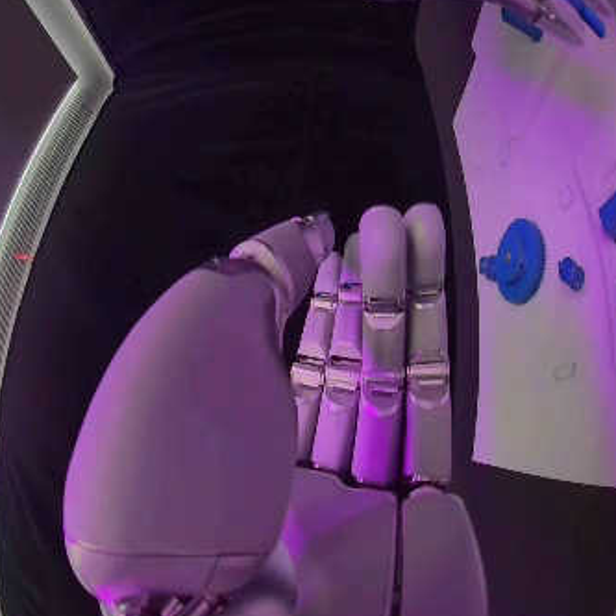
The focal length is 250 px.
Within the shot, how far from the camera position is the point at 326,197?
25.65 inches

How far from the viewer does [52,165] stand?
81.2 cm

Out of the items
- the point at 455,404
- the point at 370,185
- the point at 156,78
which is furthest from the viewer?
the point at 156,78

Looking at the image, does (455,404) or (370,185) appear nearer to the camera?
(455,404)

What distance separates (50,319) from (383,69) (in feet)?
4.953

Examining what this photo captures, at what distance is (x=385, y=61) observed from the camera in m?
0.745

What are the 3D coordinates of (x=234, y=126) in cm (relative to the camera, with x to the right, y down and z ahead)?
(-23.5, -50.2, 75.1)

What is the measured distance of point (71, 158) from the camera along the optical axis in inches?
35.67

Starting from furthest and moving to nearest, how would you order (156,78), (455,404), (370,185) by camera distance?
(156,78) → (370,185) → (455,404)

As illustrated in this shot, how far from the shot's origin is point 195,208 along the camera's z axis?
692 millimetres

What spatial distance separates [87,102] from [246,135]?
1279 mm

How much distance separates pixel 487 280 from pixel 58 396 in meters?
1.203

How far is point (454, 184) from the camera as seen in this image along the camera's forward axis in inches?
14.08

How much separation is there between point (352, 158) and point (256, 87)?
449 mm

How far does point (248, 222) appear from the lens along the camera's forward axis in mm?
658

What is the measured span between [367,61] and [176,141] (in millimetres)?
746

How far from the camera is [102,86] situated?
39.42 inches

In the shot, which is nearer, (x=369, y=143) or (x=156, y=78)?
(x=369, y=143)

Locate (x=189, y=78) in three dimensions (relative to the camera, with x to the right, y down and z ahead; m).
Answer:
(-0.492, -0.842, 0.868)

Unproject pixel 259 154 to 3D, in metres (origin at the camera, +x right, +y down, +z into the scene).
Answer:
(-0.136, -0.379, 0.708)

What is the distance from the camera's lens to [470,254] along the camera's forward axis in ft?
0.995

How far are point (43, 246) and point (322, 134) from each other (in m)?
1.363
